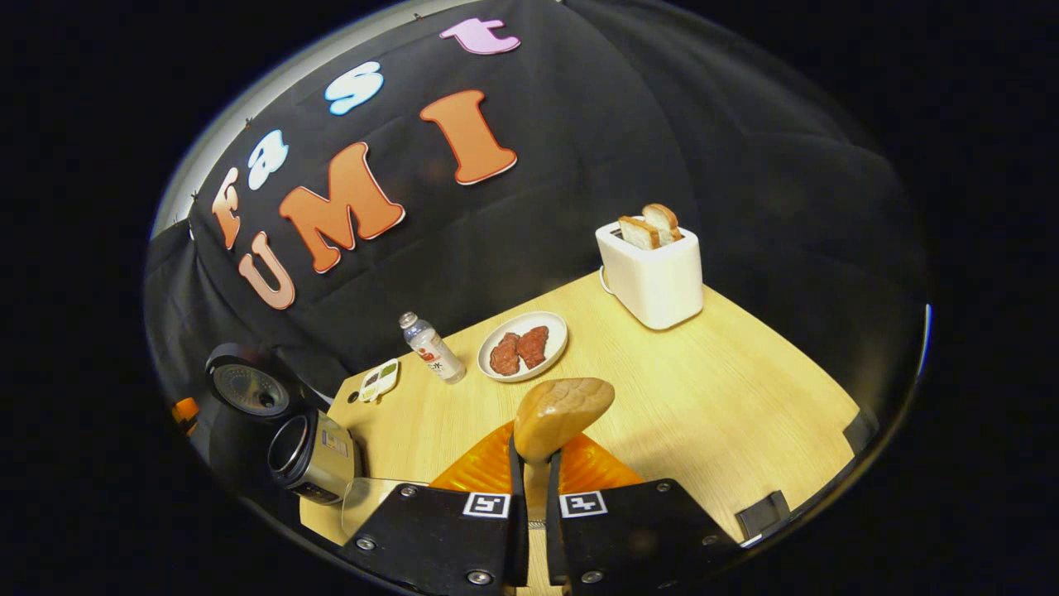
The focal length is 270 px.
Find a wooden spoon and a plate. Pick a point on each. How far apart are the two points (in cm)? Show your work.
Wooden spoon: pixel (564, 404), depth ~ 9.1 cm
Plate: pixel (542, 317), depth ~ 59.1 cm
Difference in the image plane ~ 1.5 cm
Depth difference = 59.1 - 9.1 = 50.0 cm
Distance = sqrt(difference in the image plane**2 + depth difference**2) = sqrt(1.5**2 + 50.0**2) = 50.0 cm
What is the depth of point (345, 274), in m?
0.65
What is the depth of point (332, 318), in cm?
71.8
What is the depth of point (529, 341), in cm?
54.3
